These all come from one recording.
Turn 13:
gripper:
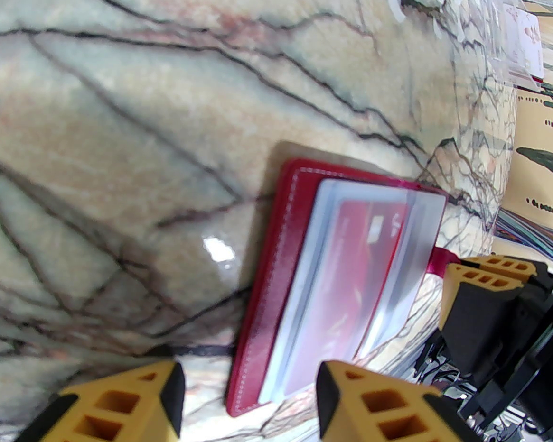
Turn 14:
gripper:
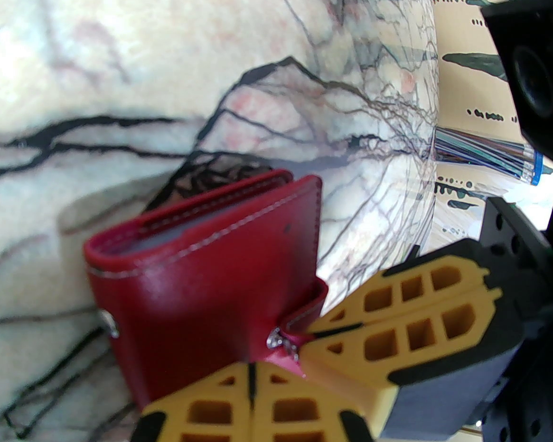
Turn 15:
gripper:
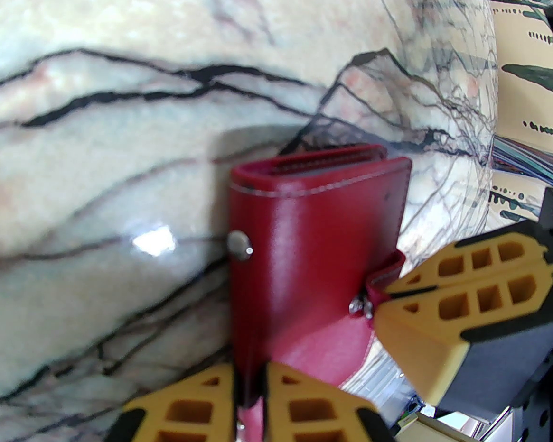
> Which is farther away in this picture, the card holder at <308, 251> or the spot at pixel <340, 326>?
I think the spot at pixel <340, 326>.
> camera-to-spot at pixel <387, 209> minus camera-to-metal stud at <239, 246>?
31 mm behind.
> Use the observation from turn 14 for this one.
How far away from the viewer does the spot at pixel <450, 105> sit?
Its depth is about 512 mm.
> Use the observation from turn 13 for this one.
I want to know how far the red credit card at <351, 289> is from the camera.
Depth: 128 mm.
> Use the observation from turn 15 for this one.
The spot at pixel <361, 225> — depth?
It's roughly 90 mm from the lens.
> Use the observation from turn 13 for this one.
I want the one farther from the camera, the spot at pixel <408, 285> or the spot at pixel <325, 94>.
The spot at pixel <408, 285> lies farther out.
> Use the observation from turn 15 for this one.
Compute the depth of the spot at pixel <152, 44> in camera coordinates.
Close to 50 mm.
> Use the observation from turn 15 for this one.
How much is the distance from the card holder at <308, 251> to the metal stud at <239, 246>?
Just about 18 mm.
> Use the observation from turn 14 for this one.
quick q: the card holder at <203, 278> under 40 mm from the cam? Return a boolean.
False
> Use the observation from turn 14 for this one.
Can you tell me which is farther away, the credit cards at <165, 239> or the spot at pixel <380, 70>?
The spot at pixel <380, 70> lies farther out.
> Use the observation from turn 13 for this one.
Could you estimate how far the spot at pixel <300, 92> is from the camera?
About 88 mm.
